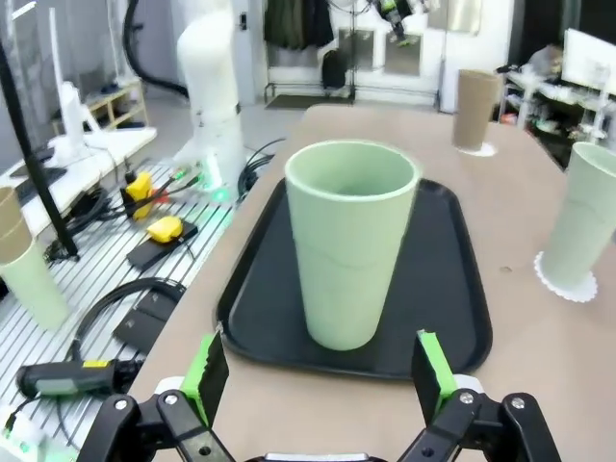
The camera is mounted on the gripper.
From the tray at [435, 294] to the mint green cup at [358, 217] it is 193 millimeters.
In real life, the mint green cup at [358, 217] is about 167 millimeters long.
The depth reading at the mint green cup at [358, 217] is 198 millimeters.
